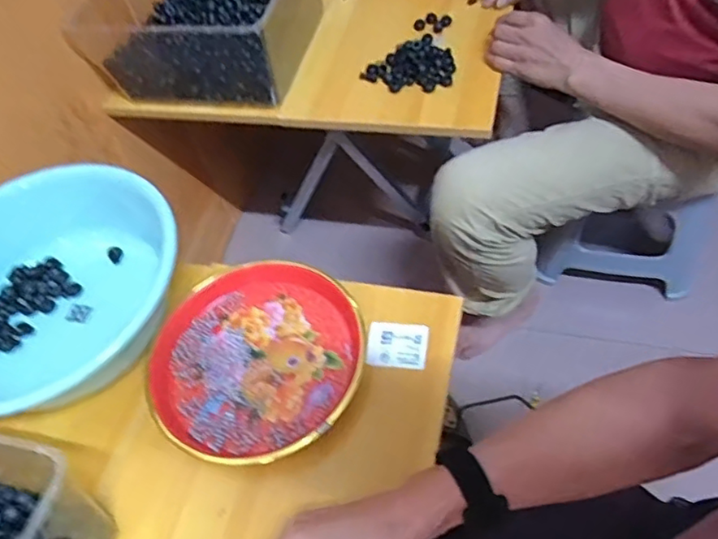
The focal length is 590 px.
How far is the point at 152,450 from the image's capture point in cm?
58.4

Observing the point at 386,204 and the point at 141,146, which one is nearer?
the point at 141,146

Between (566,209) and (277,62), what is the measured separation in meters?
0.569

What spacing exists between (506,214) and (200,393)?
41.9cm

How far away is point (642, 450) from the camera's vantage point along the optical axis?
1.387 feet

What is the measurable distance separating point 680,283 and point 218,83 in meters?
0.885

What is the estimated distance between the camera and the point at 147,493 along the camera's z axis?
0.559 metres

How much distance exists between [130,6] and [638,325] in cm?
102.4

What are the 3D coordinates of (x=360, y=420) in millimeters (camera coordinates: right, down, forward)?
(1, 147, 579)

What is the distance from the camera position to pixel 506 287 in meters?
0.894

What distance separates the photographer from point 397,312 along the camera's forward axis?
2.063ft

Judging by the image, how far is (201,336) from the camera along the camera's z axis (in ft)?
2.075

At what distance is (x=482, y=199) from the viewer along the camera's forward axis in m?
0.736

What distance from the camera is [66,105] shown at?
838 mm

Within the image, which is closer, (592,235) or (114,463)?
(114,463)

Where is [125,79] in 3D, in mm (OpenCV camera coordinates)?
(-342, -279, 871)

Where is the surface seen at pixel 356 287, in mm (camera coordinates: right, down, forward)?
(-2, 20, 641)

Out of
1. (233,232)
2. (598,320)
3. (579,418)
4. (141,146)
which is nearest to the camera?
(579,418)

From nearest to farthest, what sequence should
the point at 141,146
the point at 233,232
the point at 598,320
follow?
the point at 141,146 < the point at 598,320 < the point at 233,232

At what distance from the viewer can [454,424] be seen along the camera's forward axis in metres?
0.970

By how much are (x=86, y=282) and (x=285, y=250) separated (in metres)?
0.621

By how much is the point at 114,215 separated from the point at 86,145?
25.9cm

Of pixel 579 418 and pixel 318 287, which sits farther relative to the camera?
pixel 318 287
